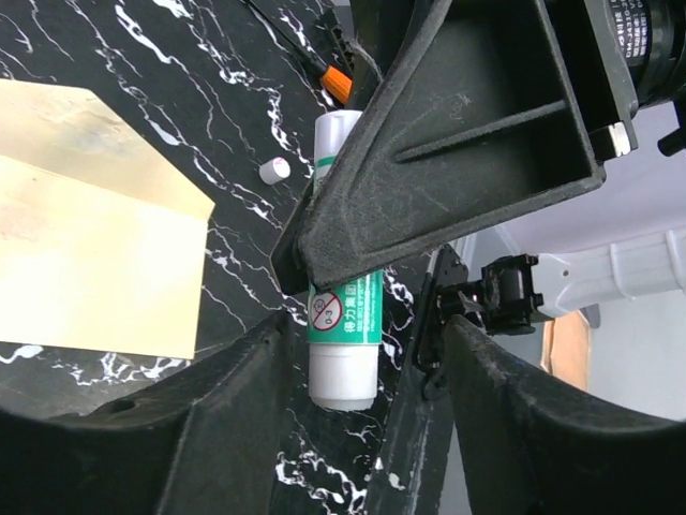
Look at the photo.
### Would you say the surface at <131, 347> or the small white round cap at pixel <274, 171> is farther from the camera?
small white round cap at pixel <274, 171>

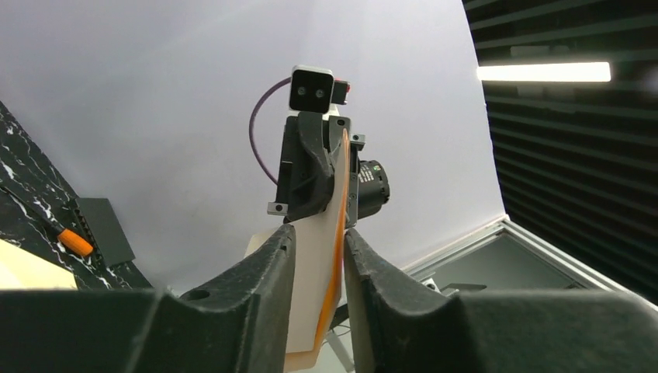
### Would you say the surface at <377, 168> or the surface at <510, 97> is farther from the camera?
surface at <510, 97>

